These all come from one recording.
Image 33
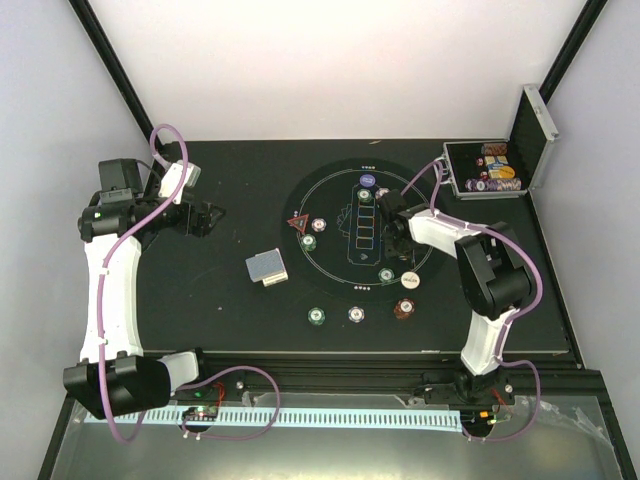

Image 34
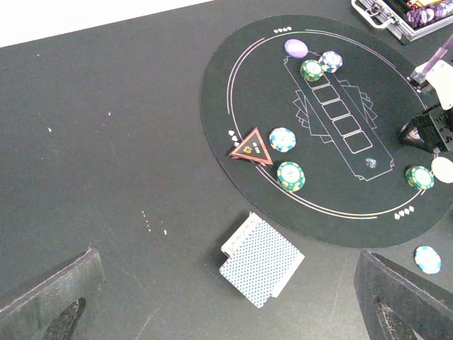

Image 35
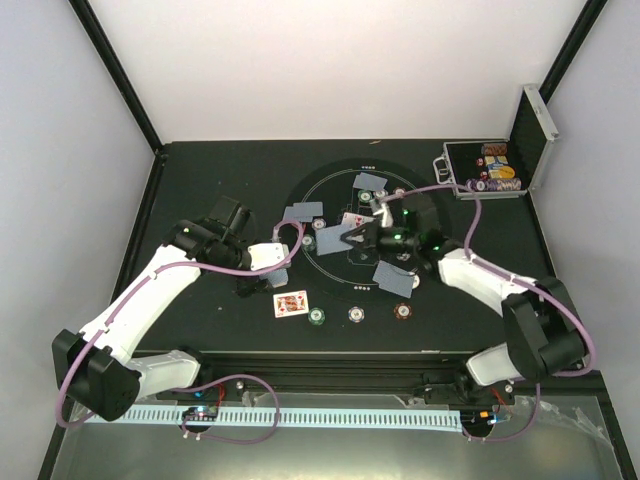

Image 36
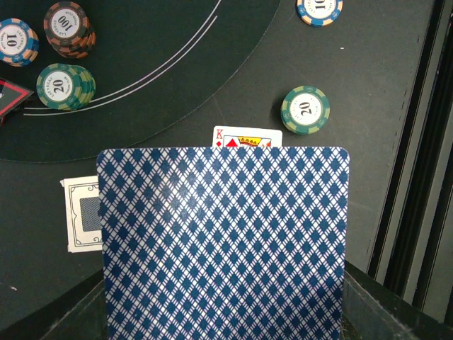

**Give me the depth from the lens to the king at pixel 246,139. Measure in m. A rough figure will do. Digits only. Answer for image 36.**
0.25

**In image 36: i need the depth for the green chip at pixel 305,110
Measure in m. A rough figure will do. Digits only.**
0.23

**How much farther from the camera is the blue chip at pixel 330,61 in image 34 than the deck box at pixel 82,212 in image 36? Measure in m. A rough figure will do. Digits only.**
0.29

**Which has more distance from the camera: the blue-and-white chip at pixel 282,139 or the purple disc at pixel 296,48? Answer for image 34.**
purple disc

